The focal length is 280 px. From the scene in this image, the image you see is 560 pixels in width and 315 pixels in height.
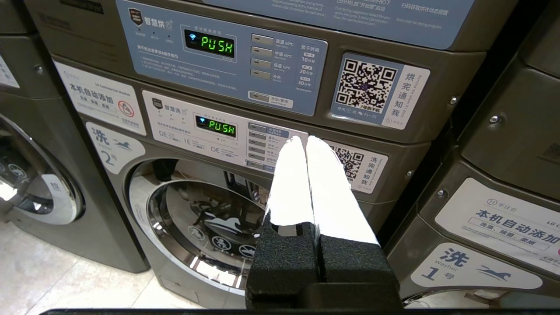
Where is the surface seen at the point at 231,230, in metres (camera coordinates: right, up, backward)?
(-0.119, -0.175, -0.694)

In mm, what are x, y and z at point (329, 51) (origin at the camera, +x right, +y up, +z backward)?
(56, 123, -330)

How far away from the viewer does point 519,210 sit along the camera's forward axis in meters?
0.366

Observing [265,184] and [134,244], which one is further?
[134,244]

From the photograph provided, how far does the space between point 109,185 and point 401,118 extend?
2.632ft

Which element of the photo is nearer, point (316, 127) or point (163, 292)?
point (316, 127)

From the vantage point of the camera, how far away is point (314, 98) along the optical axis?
375 mm

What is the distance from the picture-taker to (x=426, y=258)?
0.497m

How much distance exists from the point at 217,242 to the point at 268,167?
0.359 meters

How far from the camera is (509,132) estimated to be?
1.059 feet

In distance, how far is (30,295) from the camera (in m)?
1.115

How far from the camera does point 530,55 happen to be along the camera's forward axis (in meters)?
0.285

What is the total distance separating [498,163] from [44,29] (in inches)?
26.62

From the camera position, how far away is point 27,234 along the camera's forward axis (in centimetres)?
128.3

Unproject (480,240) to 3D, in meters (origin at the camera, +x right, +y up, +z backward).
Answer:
(0.299, -0.124, -0.423)

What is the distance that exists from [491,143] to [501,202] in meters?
0.089

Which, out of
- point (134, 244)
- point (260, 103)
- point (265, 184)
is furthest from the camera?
point (134, 244)

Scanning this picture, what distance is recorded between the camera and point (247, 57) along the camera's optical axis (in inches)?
14.18

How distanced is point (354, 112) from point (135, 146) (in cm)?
43.0

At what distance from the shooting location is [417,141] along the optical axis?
0.392 metres

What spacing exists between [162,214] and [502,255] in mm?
720

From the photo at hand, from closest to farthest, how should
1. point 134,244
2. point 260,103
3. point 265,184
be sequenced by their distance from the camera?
point 260,103 → point 265,184 → point 134,244

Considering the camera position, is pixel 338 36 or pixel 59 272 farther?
pixel 59 272
